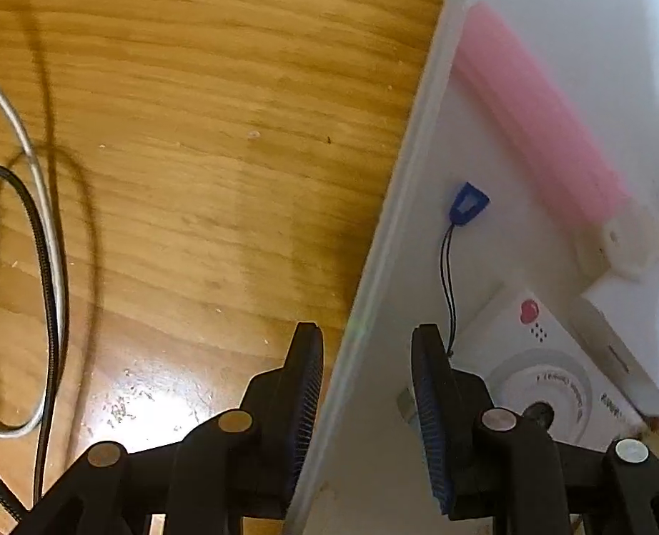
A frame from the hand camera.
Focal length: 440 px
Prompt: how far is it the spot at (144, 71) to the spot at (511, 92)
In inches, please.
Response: 5.3

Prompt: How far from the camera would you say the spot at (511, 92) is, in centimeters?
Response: 12.1

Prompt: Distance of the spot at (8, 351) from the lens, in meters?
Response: 0.156

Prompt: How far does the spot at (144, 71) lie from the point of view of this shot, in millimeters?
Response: 147

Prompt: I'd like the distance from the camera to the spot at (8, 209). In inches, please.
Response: 6.0

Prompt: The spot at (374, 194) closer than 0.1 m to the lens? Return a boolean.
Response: False

